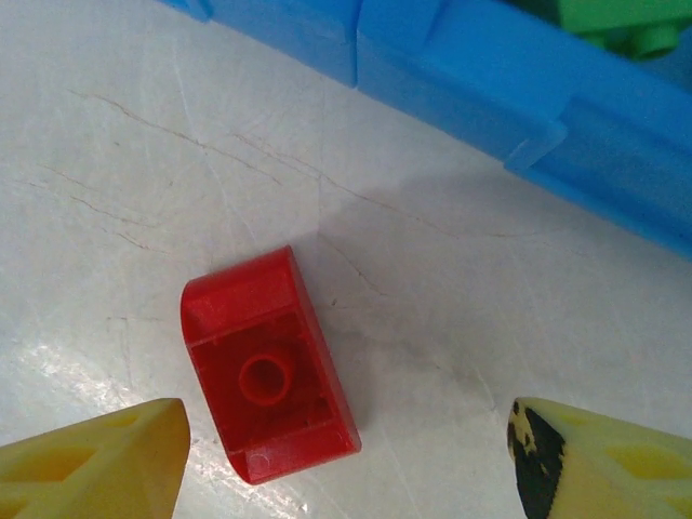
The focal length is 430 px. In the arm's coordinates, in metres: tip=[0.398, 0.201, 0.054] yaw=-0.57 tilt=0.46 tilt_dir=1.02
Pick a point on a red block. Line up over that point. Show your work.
Red block: at (257, 351)
Where the gripper would land: (348, 387)
Offset right in the picture ~ -0.023 m
Offset up in the picture ~ 0.012 m
Picture right, in the arm's axes = (cos(yaw), sin(yaw)) = (cos(-0.57), sin(-0.57)) = (0.842, -0.540)
Picture up, in the arm's axes = (-sin(yaw), cos(yaw)) = (0.540, 0.842)
Move = offset right * picture right + offset up * picture up = -0.023 * (0.842, -0.540) + 0.012 * (0.540, 0.842) = (-0.013, 0.023) m
Goal = tip + move = (0.398, 0.201) + (-0.013, 0.023) = (0.385, 0.224) m
Distance to move = sqrt((-0.013)**2 + 0.023**2) = 0.026 m
Lined up to begin with (within 0.02 m)? 0.026 >= 0.02, so no
